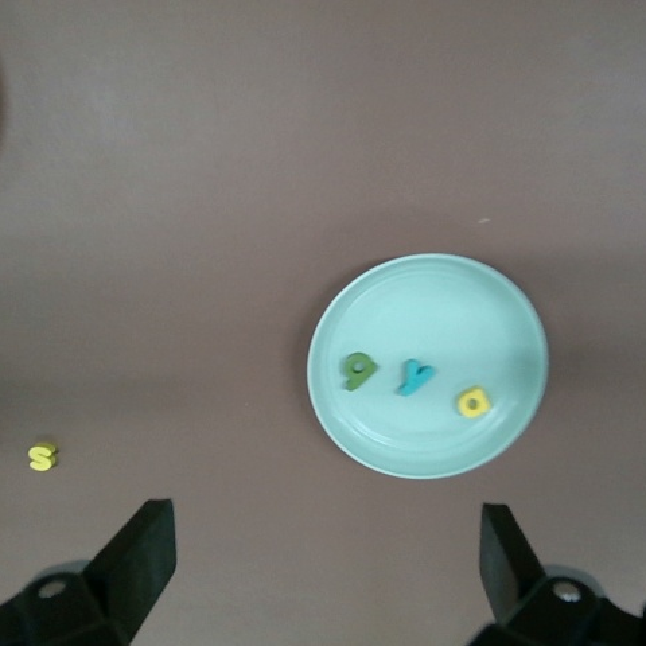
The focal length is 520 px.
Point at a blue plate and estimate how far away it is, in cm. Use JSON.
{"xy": [439, 310], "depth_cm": 43.7}
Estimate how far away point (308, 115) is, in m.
0.401
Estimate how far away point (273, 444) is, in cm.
47.6
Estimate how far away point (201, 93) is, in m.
0.396
